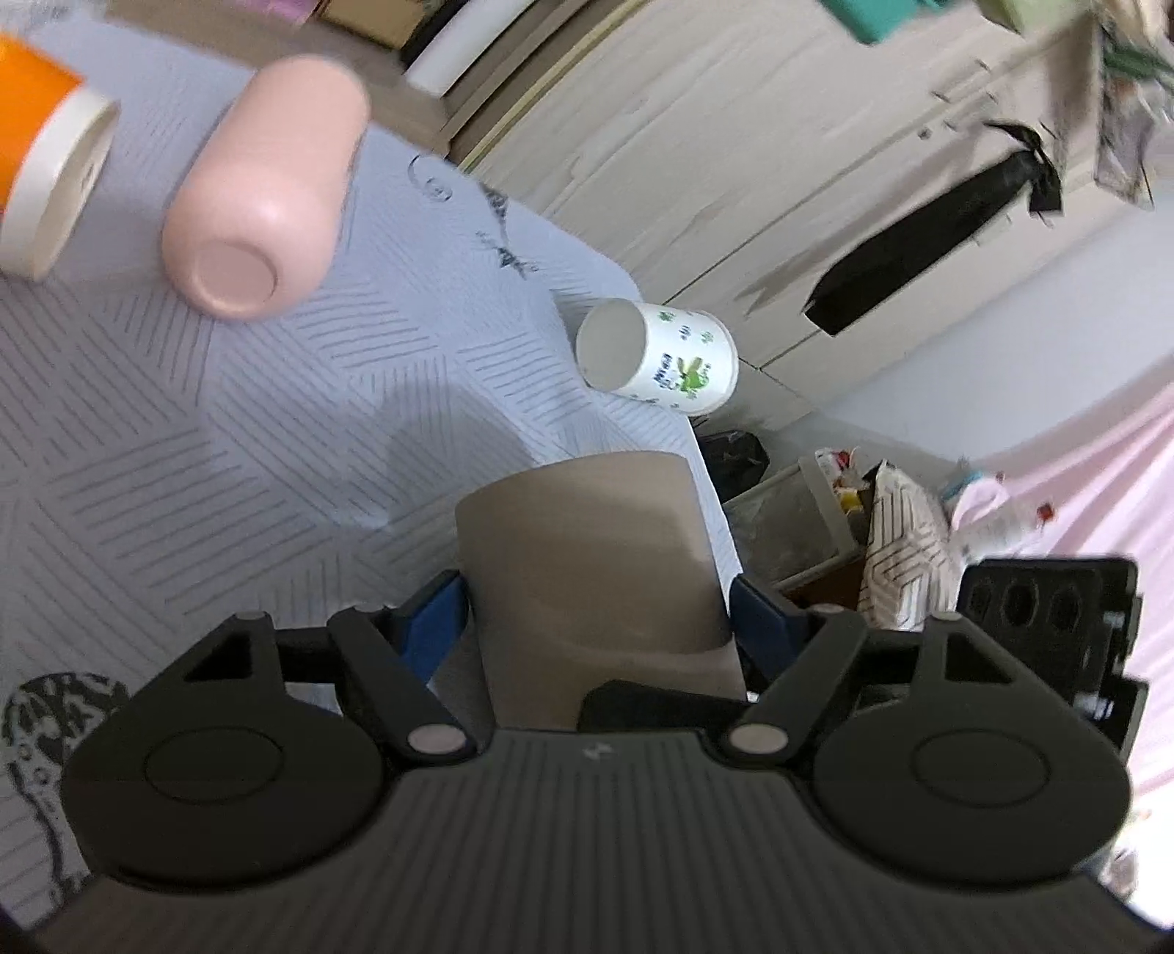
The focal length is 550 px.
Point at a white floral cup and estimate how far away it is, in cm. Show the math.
Pixel: (662, 356)
Edges: (645, 401), (670, 307)
Size in the image = sqrt((670 - 645)^2 + (401 - 307)^2) = 97 px
Real size: about 5.5 cm
Depth = focal length * real size / size in the image = 550 * 5.5 / 97 = 31.2 cm
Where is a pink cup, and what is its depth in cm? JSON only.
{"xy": [250, 230], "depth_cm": 12.0}
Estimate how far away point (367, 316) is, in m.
0.202
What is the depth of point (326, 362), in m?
0.178
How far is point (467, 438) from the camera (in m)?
0.215
